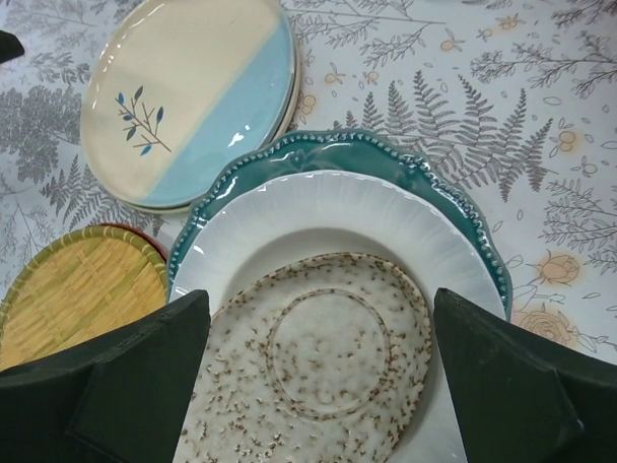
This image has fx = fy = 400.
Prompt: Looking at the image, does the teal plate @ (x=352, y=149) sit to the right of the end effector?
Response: yes

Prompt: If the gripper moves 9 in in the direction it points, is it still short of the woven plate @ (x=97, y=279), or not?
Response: no

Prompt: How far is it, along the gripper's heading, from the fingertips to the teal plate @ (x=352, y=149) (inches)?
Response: 4.1 in

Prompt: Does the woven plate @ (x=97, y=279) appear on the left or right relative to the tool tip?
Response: left

